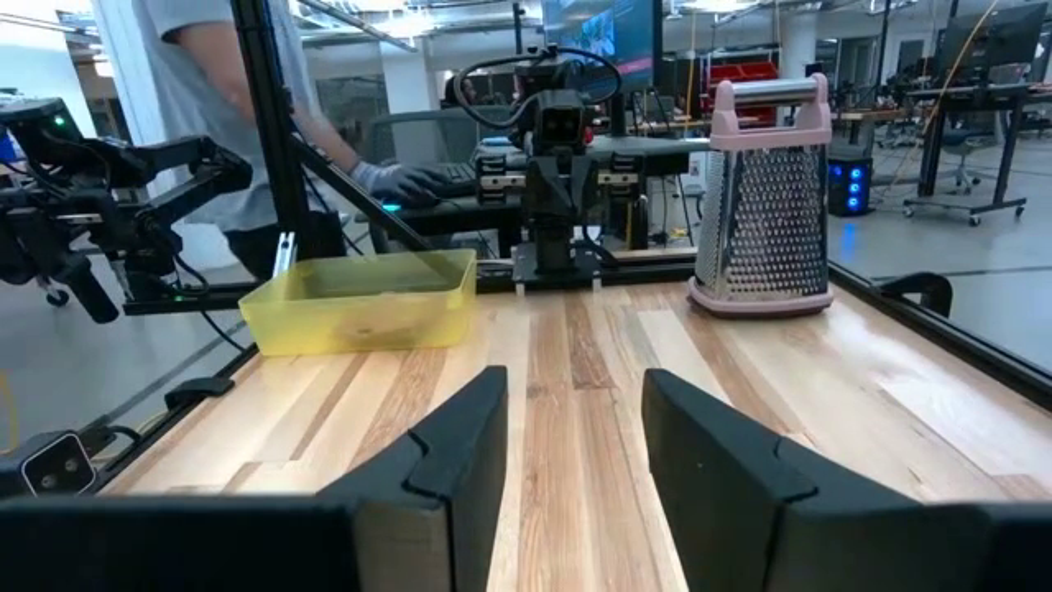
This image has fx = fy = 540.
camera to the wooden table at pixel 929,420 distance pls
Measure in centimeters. 40.8 cm
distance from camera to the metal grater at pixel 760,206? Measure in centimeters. 57.9 cm
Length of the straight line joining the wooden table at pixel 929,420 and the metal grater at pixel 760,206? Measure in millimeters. 265 mm
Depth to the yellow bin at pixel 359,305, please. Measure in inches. 23.1 in
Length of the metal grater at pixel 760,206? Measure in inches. 9.9 in
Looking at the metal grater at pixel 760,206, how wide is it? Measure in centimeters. 12.6 cm
